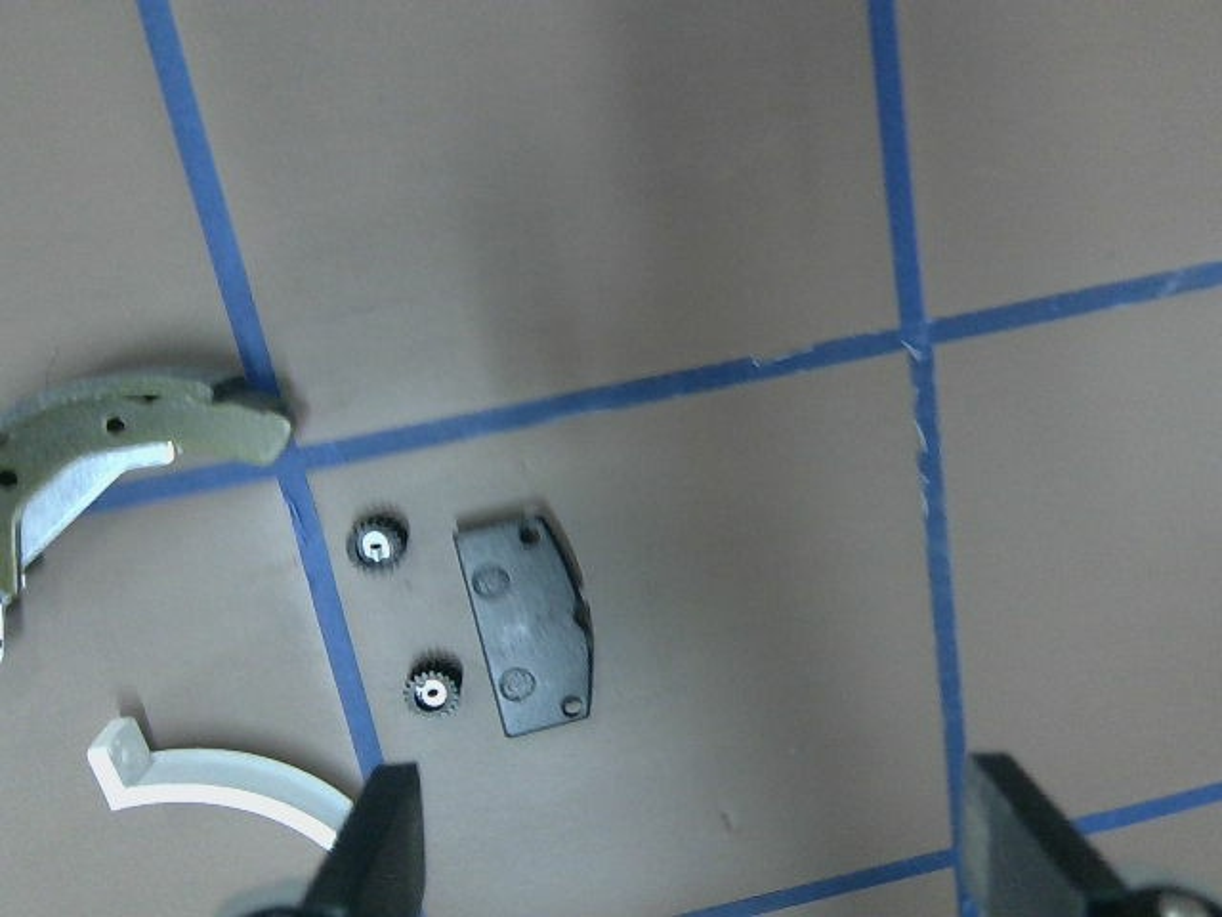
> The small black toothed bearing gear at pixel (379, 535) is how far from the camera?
37 cm.
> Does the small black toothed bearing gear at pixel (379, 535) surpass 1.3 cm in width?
Yep.
